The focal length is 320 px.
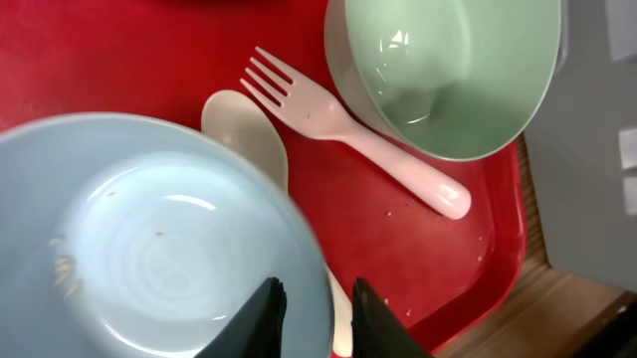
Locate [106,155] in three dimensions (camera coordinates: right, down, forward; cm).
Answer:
(-7.2, -0.8, 10.8)

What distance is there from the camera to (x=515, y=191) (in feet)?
0.690

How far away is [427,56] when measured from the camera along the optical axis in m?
0.181

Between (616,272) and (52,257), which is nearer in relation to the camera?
(52,257)

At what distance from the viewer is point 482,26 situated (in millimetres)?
178

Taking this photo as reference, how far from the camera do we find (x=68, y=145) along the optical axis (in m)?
0.099

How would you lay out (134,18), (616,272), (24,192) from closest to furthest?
1. (24,192)
2. (134,18)
3. (616,272)

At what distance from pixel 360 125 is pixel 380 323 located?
0.376 feet

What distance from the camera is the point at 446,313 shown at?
21.0cm

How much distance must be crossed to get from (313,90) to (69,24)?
0.099 m

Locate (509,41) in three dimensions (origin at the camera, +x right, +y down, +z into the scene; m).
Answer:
(0.101, -0.074, 0.170)

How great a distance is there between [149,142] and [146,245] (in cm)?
4.4

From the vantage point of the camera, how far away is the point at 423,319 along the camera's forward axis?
8.22 inches

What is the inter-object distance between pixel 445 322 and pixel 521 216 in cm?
8.7

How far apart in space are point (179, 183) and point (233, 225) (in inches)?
1.02

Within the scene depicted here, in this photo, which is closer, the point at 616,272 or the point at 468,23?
the point at 468,23

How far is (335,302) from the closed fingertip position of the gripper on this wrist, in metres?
0.087

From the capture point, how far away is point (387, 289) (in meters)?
0.195

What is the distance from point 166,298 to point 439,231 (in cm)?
15.8

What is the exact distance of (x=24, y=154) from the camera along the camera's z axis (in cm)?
9.5

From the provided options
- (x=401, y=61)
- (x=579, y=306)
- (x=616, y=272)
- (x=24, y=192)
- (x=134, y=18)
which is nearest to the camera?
(x=24, y=192)

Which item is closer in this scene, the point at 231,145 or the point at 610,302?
the point at 231,145

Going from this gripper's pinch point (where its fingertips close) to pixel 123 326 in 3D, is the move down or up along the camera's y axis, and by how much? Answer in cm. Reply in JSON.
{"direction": "down", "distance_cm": 2.6}

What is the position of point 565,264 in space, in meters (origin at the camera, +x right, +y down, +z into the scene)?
(0.193, 0.066, 0.250)

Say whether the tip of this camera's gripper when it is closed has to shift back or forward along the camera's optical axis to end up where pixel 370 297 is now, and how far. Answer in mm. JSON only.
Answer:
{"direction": "back", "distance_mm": 18}

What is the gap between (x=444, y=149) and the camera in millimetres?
148

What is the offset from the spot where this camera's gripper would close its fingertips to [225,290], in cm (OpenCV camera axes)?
(-3.8, 1.3, 4.0)
